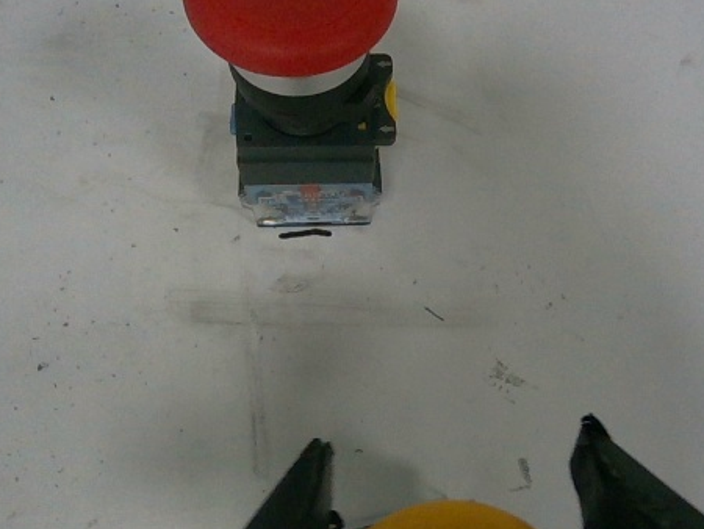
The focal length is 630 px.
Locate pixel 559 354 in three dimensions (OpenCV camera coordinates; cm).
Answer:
(5.6, 2.4, 16.4)

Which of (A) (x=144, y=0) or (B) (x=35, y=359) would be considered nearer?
(B) (x=35, y=359)

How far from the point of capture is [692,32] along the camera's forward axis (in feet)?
0.671

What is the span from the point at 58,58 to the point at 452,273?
136 millimetres

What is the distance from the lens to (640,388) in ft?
0.529

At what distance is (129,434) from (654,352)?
0.140 metres

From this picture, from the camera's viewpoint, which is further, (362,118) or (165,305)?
(165,305)

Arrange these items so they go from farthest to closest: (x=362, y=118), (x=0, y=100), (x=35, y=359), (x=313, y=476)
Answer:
(x=0, y=100) → (x=35, y=359) → (x=362, y=118) → (x=313, y=476)

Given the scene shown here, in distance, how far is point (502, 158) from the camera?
0.186m

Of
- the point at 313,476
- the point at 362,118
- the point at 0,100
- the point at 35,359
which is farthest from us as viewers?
the point at 0,100

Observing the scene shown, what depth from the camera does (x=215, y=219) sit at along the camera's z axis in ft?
0.583

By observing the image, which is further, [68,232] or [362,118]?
[68,232]

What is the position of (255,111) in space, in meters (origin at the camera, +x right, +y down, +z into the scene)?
(-0.021, -0.033, 0.141)

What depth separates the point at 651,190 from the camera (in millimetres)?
183

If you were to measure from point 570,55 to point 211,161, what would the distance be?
0.117 meters

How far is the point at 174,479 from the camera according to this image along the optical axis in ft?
0.499

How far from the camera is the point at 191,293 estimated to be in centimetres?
17.0

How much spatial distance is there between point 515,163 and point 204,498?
0.415 feet

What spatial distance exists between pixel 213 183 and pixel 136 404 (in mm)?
65

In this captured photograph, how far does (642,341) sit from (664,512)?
102mm

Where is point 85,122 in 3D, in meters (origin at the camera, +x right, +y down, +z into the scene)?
(-0.078, -0.041, 0.188)

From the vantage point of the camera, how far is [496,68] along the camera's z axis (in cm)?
19.8

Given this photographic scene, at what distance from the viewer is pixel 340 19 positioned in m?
0.111
